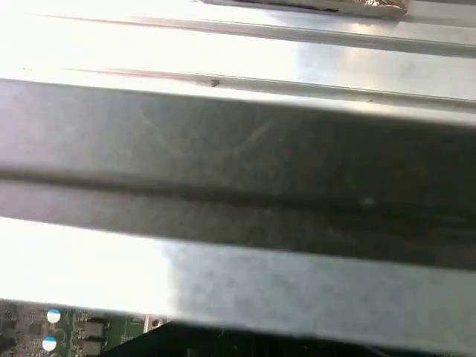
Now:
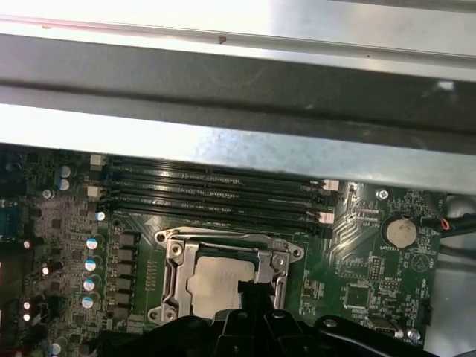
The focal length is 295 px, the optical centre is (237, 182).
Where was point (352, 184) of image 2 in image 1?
hidden
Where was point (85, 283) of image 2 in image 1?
out of view
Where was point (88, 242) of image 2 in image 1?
[48, 315]
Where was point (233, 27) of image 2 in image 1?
[226, 70]
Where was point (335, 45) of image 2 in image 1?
[335, 89]
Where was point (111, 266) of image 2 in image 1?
[76, 344]
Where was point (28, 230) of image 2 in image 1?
out of view
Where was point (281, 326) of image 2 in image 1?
on the gripper
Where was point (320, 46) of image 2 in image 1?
[319, 90]
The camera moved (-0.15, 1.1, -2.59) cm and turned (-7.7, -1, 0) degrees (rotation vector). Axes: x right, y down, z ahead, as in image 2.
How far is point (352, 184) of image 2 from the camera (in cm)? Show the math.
Match in image 1: hidden, so can't triangulate
Estimated depth ≈ 20.1 cm
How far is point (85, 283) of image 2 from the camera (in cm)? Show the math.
Match in image 1: out of view, so can't triangulate
Estimated depth ≈ 20.1 cm
